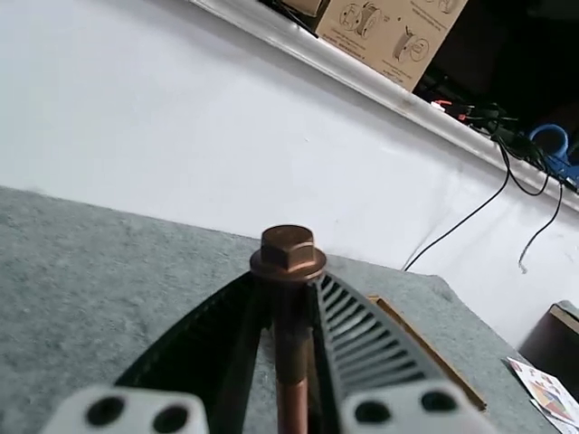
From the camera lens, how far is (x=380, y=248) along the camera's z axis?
2.453 ft

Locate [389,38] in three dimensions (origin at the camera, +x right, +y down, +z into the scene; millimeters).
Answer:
(130, -236, 535)

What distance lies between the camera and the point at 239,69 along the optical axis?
18.50 inches

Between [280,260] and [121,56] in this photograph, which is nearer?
[280,260]

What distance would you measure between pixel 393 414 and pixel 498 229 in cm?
87.0

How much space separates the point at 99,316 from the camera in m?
0.296

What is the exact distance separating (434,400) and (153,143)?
0.445m

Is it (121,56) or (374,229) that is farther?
(374,229)

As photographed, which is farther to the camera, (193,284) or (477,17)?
(477,17)

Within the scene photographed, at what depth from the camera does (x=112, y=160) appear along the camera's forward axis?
0.453 meters

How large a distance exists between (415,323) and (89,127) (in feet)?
1.485

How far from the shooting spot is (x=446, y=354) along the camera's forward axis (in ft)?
1.625

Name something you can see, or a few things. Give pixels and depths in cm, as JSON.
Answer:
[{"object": "bolt", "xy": [288, 256], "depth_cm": 11.5}]

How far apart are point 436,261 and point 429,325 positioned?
0.925 ft

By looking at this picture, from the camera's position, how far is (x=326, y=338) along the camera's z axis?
96 millimetres

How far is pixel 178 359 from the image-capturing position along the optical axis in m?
0.091

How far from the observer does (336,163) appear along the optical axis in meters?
0.612

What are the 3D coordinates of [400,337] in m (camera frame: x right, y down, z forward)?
(0.026, 0.028, 0.096)
